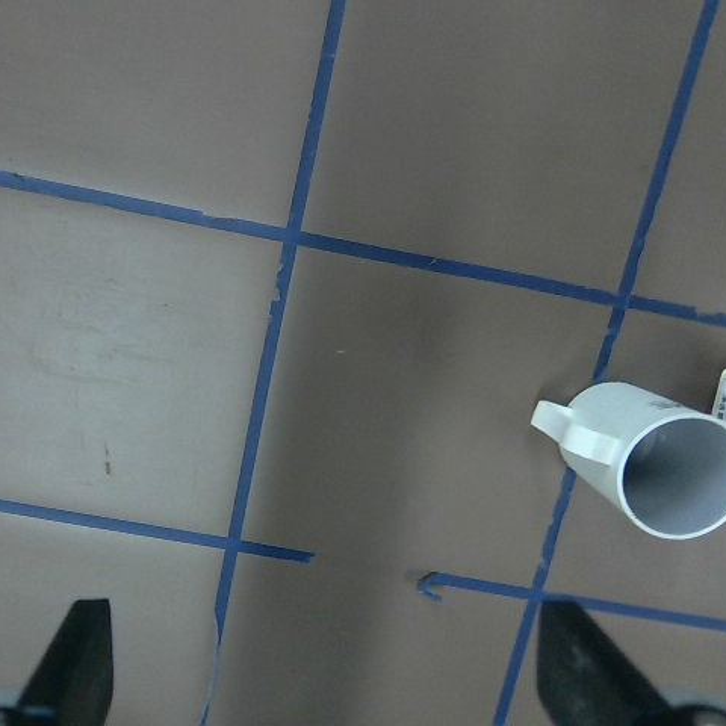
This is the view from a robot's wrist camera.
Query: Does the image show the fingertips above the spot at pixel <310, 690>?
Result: Yes.
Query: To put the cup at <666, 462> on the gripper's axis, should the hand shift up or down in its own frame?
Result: Down.
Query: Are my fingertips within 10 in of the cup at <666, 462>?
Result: No.
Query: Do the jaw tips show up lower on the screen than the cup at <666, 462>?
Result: Yes.
